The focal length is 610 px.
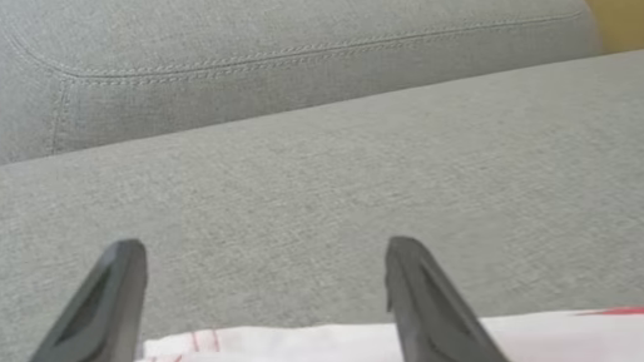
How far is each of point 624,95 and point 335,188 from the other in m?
0.201

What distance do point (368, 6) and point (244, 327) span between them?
37.8 centimetres

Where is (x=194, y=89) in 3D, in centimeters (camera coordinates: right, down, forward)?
(-8.3, -6.0, 39.9)

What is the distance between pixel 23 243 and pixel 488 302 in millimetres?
145

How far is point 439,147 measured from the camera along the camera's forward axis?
26.7 centimetres

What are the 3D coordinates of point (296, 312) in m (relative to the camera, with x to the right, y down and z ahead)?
(-0.007, 0.037, 0.171)

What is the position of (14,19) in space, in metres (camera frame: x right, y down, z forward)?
(-0.218, -0.115, 0.419)

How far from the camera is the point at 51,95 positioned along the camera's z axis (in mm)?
377

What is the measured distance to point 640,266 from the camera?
20.7cm

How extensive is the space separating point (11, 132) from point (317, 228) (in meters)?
0.279

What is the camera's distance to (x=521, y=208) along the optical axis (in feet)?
0.751

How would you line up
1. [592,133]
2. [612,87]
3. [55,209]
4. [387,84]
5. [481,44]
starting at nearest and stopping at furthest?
[55,209], [592,133], [612,87], [387,84], [481,44]

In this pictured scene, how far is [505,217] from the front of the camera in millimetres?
222

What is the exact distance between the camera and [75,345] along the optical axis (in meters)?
0.077

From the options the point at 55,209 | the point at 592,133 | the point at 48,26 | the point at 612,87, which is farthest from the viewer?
the point at 48,26

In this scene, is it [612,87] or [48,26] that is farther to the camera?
[48,26]

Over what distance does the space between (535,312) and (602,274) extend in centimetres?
4.6

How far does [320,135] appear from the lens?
0.273 meters

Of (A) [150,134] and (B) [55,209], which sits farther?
(A) [150,134]

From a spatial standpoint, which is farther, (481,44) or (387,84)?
(481,44)

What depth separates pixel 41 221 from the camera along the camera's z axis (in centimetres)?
19.9

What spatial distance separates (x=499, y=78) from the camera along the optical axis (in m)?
0.379
